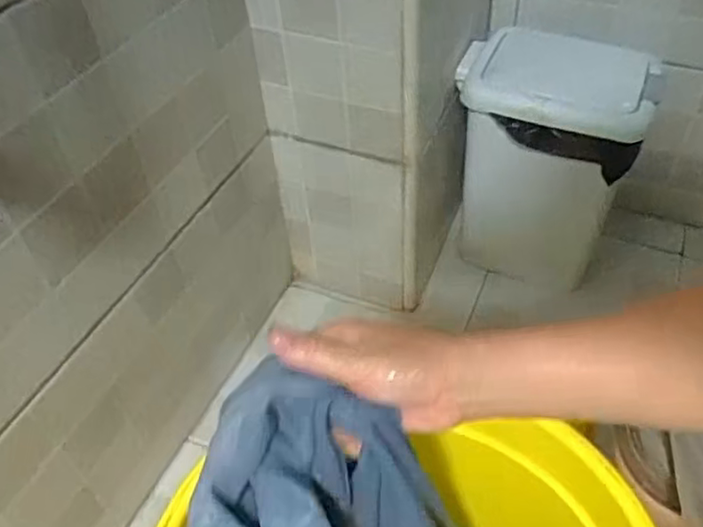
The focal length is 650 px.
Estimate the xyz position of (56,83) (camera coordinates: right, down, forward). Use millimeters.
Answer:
(-236, -145, 545)

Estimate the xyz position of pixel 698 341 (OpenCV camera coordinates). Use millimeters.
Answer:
(187, 42, 340)

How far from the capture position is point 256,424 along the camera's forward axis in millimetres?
370

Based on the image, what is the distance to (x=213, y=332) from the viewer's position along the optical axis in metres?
0.89

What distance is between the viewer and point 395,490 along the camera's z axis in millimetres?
418

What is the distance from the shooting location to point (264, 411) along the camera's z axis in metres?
0.37

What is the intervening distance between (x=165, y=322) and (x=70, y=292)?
0.499 feet

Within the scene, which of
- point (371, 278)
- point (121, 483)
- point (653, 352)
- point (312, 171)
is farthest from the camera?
point (371, 278)

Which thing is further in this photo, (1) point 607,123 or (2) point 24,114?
(1) point 607,123

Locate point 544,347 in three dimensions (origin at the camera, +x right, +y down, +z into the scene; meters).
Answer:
(0.112, 0.049, 0.372)

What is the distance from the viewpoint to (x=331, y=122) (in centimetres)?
82.2

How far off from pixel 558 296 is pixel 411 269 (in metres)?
0.26

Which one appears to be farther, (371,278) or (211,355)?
(371,278)

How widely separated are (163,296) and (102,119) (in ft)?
0.73

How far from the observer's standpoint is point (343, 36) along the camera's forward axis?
2.378ft

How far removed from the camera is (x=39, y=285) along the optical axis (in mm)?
579

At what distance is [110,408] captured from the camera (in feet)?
2.38

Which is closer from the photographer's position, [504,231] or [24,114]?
[24,114]

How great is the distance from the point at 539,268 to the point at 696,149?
0.32 meters

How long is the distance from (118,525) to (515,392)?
61.6 centimetres

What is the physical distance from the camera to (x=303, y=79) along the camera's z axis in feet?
2.60

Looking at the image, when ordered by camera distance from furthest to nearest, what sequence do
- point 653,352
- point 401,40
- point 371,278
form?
point 371,278 > point 401,40 > point 653,352

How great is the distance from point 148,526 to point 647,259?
84.0 centimetres
